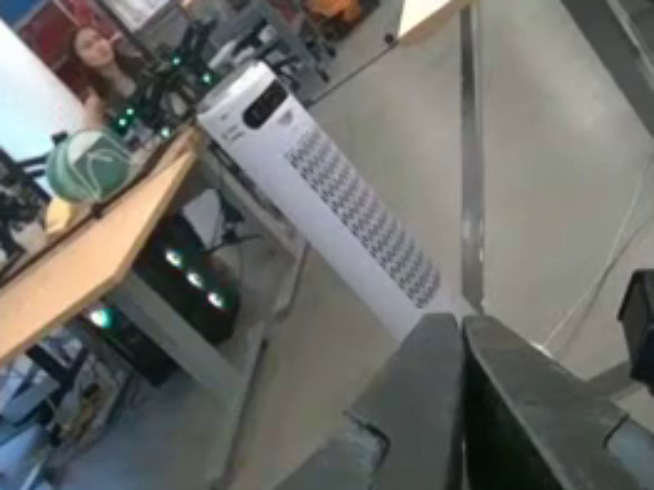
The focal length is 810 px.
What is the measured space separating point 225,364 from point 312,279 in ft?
1.983

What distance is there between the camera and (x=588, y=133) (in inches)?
99.95

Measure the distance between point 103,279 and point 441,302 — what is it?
38.85 inches

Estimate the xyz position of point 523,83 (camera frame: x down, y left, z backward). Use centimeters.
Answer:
(-65.8, -80.1, -320.0)

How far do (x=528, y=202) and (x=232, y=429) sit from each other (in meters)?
1.155

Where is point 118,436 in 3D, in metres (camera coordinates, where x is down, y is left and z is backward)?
(0.740, 0.804, -3.239)

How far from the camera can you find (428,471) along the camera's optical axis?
0.065m

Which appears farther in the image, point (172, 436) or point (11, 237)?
point (11, 237)

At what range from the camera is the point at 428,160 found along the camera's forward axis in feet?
10.366

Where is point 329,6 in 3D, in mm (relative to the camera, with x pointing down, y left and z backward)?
(-1381, -21, -4608)

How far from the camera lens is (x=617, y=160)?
229.9cm

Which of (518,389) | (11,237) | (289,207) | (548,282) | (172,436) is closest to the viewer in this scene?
(518,389)

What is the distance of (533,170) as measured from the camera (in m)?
2.598

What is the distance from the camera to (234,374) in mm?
2705

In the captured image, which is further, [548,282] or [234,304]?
[234,304]

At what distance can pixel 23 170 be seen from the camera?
355.3 centimetres

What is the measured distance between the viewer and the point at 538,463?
2.73 inches

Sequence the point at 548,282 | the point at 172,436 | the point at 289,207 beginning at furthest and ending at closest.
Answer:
1. the point at 172,436
2. the point at 548,282
3. the point at 289,207

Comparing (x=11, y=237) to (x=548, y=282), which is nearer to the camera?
(x=548, y=282)

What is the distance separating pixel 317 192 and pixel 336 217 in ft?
0.192

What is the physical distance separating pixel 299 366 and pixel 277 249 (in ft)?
3.131

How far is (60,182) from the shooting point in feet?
10.226

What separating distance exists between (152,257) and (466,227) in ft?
3.762
